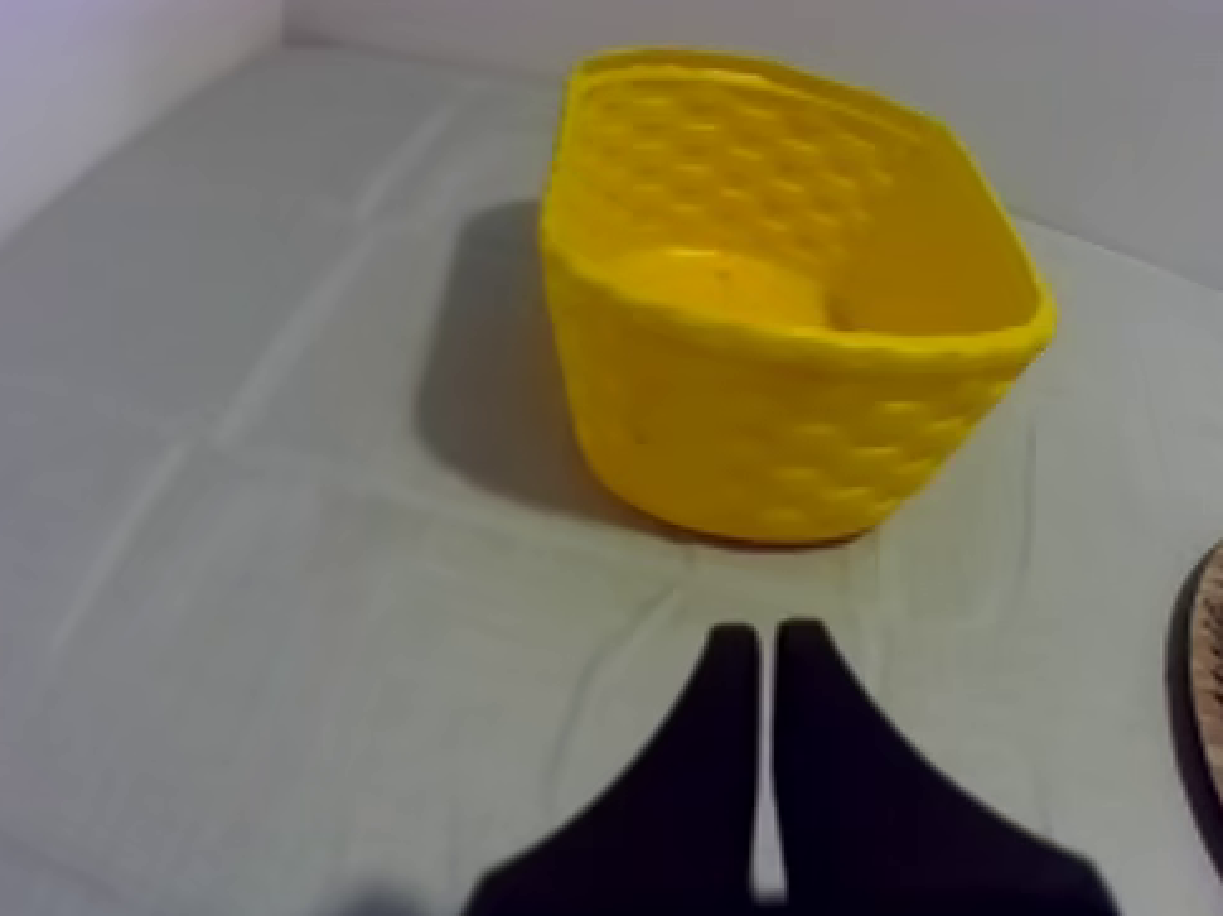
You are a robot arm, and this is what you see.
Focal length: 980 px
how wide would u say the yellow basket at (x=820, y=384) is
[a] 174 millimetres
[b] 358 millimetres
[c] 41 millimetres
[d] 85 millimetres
[a]
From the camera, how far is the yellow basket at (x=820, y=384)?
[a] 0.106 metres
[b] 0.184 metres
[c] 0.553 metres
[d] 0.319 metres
[d]
